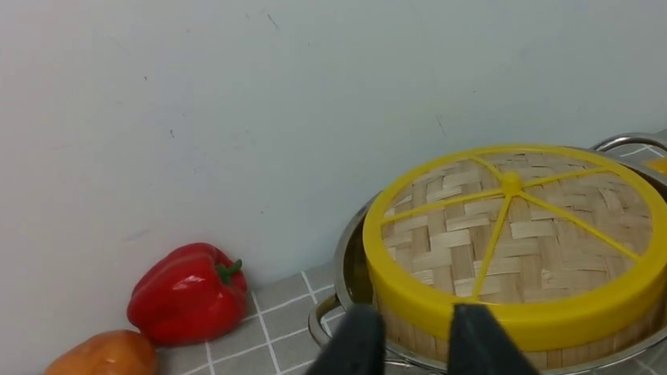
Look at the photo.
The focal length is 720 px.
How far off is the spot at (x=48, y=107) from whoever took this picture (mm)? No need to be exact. About 544 mm
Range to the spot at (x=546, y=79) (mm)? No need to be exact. About 685 mm
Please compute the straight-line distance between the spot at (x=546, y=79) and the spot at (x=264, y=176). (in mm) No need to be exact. About 289 mm
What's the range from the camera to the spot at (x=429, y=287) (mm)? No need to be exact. About 458 mm
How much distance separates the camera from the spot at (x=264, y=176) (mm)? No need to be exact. About 627 mm
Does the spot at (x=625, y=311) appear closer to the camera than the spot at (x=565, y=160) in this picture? Yes
